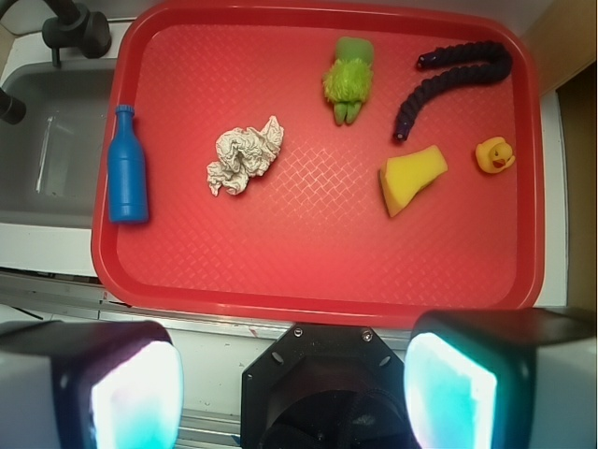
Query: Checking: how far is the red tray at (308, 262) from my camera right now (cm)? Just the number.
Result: 28.6
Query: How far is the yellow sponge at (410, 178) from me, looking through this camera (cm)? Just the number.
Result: 26.2
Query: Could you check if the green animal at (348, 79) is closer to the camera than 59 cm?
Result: Yes
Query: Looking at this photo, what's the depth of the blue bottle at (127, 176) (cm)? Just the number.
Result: 27.3
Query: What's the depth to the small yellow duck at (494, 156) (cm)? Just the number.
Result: 26.7
